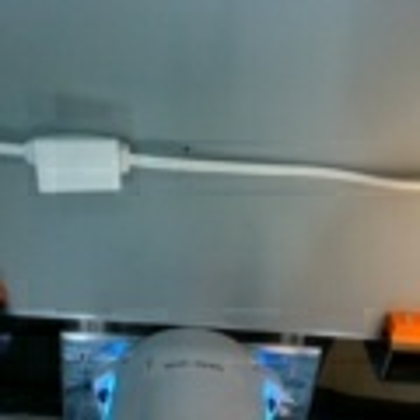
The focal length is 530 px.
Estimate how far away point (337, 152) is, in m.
0.315
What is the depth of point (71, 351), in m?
0.517
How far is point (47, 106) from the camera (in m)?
0.304
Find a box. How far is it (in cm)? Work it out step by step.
Pixel: (78, 162)
Opposite edges: (29, 164), (127, 164)
Apparent span = 127 − 29 = 98 px
Real span ≈ 5.2 cm
Distance from the camera = focal length × real span ÷ apparent span = 530 × 5.2 ÷ 98 = 28.1 cm
